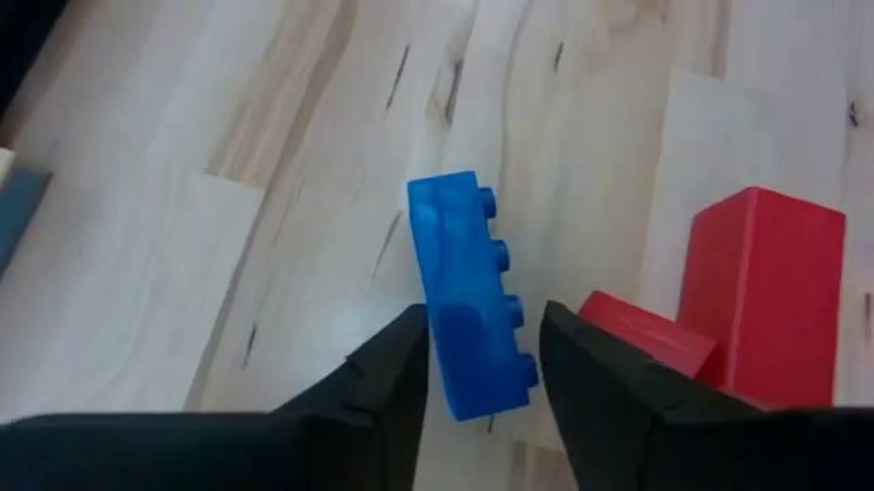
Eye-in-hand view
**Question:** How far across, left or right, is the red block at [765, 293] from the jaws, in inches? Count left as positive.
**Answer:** -3.2

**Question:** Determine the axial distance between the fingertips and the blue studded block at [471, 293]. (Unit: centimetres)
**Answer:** 0.6

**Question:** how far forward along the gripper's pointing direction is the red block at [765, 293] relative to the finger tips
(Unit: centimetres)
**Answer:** 1.5

